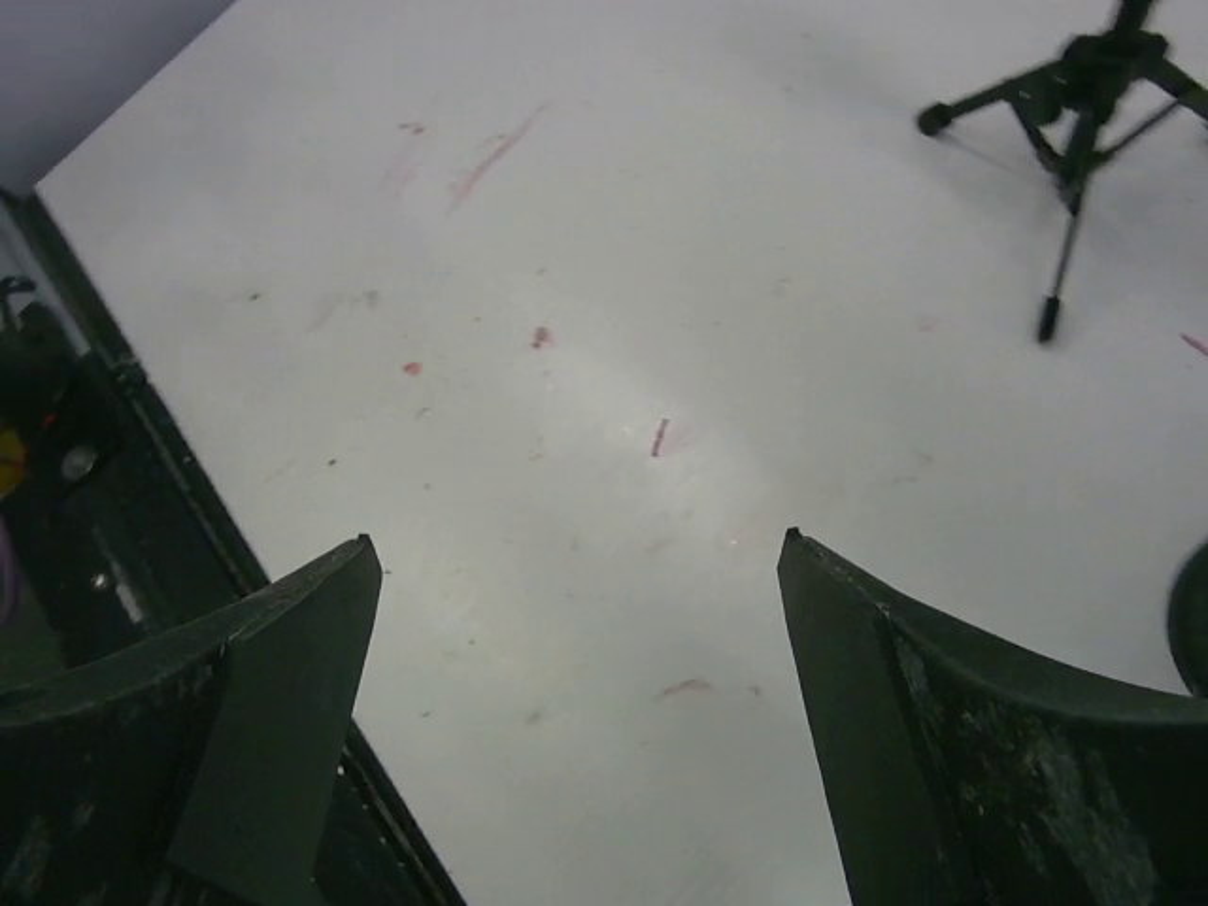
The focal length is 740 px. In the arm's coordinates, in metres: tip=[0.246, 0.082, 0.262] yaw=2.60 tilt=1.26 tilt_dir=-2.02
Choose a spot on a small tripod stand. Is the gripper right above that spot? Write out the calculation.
Small tripod stand: at (1084, 83)
Spot straight below the gripper: (737, 670)
Offset right in the image: about 0.184 m
Offset up in the image: about 0.236 m
Image right, in the arm's axes = (cos(yaw), sin(yaw)) = (cos(2.60), sin(2.60)) = (-0.857, 0.516)
Image up, in the arm's axes = (-sin(yaw), cos(yaw)) = (-0.516, -0.857)
Move = offset right * image right + offset up * image up = 0.184 * (-0.857, 0.516) + 0.236 * (-0.516, -0.857) = (-0.279, -0.107) m
Target = tip + move = (0.246, 0.082) + (-0.279, -0.107) = (-0.033, -0.025) m
Length of the move = sqrt((-0.279)^2 + (-0.107)^2) = 0.299 m
Lined up (within 0.02 m)? 0.299 >= 0.02, so no
